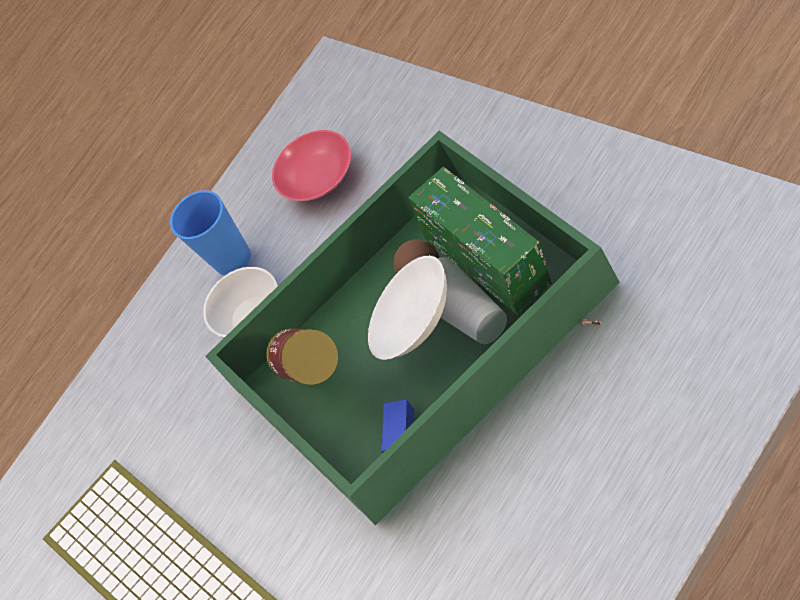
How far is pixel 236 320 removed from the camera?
2384 millimetres

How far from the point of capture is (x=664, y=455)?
6.739 feet

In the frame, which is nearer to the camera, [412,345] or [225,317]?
[412,345]

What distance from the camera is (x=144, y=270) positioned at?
135.52 inches

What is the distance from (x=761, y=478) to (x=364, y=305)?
2.492 feet

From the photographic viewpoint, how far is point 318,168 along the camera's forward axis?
246.9 centimetres

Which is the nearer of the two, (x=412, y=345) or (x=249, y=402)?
(x=412, y=345)

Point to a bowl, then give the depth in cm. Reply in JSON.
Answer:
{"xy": [408, 308], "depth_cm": 223.1}

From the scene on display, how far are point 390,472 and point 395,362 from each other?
18.5 centimetres

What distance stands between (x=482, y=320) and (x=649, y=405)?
0.716 feet

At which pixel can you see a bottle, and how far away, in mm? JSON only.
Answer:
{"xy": [302, 355], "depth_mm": 2119}

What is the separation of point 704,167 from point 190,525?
742 mm

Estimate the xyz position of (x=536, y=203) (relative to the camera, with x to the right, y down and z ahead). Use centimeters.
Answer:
(16.0, -11.3, 220.9)

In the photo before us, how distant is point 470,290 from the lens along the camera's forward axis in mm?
2199

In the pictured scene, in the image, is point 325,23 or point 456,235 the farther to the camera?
point 325,23

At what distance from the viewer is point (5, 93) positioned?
3855mm

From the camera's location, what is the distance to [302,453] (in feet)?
7.252

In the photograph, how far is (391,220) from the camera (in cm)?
234.3

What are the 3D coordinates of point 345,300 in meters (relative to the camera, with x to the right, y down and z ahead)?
(-0.067, 0.001, 2.335)
